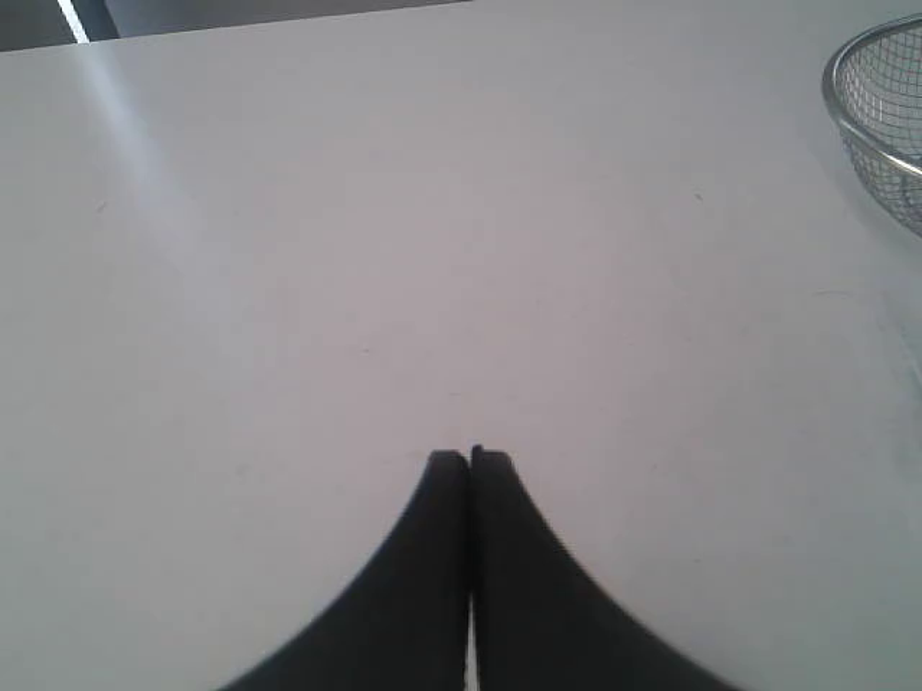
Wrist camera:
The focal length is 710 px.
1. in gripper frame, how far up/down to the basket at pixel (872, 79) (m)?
Go 0.054 metres up.
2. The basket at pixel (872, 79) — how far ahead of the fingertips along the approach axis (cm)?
That'd be 31.8 centimetres.
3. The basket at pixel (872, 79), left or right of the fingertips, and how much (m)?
Should be 0.228 metres right.
